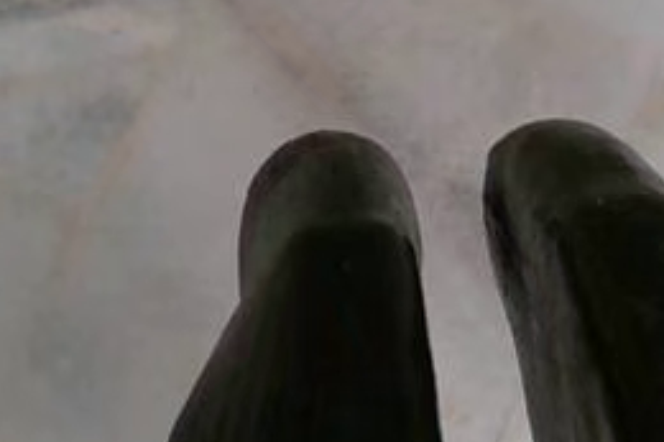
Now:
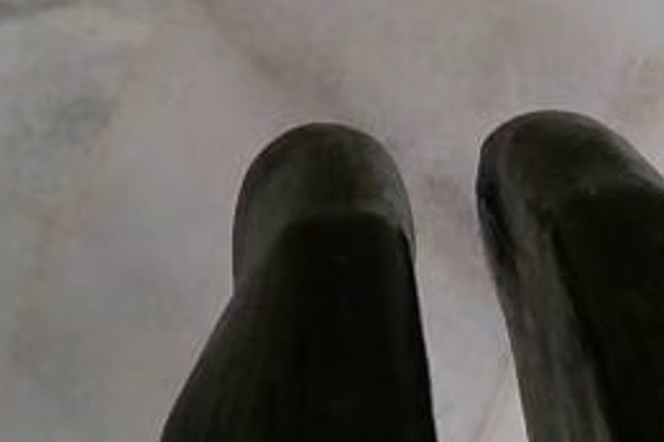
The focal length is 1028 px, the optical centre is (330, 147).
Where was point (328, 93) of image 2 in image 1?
[350, 96]
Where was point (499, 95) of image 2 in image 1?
[522, 101]
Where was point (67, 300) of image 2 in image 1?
[87, 300]
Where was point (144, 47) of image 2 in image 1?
[168, 47]
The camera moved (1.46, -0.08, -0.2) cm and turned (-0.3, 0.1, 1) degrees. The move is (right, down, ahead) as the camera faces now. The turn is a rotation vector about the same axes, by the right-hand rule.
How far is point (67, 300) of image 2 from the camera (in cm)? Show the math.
Match in image 1: (87, 300)
Lens distortion: small
Corrected for the turn = (87, 300) rotated by (0.3, -0.1, -1) degrees = (88, 299)
Shift in x = 88 − 67 = 21 px
Pixels from centre = 88 − 330 = -242 px
Depth = (focal length × move right − pixels from centre × move ahead) ÷ shift = (1028 × 1.46 − (-242) × (-0.2)) ÷ 21 = (1500.88 − 48.4) ÷ 21 = 1452.48 ÷ 21 = 69.2 cm
